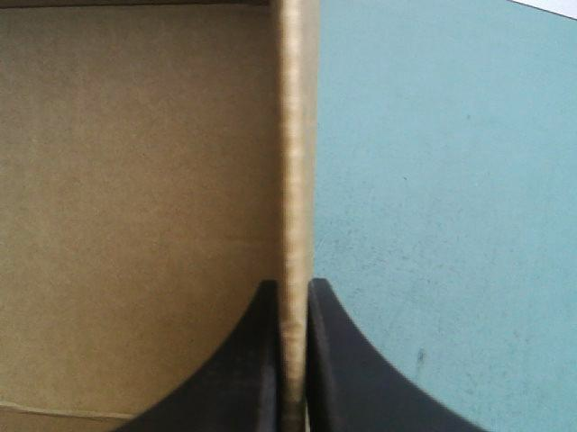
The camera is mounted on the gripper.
I wonder if the box near (135, 179) is further away from the camera than point (379, 303).
=> nope
If I drew a straight line from point (329, 45) to the box near (135, 179), how long would it be? Tell me briefly.
=> approx 30.0 cm
Point (84, 287) from point (380, 378), distance? Tell me briefly.
=> Close to 14.1 cm.
Give me the depth of point (84, 287). Tell me briefly.
=> Roughly 17.8 cm from the viewpoint.
Okay, point (452, 245) versus point (15, 289): which one's closer to the camera? Tell me briefly.
=> point (15, 289)
Along the viewing direction, how far away is point (380, 378)? Tell me briefly.
=> Approximately 7.4 cm.
